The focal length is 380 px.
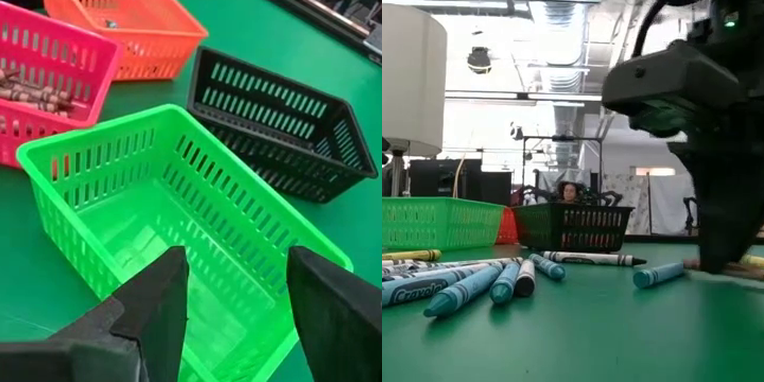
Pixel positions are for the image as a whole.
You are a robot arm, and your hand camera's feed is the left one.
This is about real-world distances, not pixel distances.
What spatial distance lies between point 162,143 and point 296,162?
4.27 inches

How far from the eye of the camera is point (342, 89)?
557 millimetres

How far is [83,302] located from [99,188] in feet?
0.245

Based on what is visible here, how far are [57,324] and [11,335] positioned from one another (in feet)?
0.072

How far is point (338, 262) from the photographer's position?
0.211m

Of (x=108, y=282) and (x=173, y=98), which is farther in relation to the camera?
(x=173, y=98)

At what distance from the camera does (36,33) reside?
0.917 ft

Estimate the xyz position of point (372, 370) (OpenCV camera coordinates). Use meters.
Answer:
(0.030, 0.029, 0.061)

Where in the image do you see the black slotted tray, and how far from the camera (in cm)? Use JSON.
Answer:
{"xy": [282, 118], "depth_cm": 39.0}

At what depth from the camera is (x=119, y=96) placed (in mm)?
342

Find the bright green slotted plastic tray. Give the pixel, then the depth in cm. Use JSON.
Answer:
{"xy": [176, 220], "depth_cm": 27.4}

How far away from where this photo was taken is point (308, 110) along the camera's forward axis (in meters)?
0.384

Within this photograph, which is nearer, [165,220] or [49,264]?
[49,264]

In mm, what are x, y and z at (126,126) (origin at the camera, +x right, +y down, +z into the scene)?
(-38, -39, 234)

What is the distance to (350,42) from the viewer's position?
712 millimetres

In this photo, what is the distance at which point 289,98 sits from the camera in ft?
1.253

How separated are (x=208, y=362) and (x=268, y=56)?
0.442 meters

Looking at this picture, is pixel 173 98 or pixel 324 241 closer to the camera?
pixel 324 241

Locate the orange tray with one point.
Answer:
[129, 24]

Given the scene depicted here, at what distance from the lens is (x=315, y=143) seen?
1.289 ft
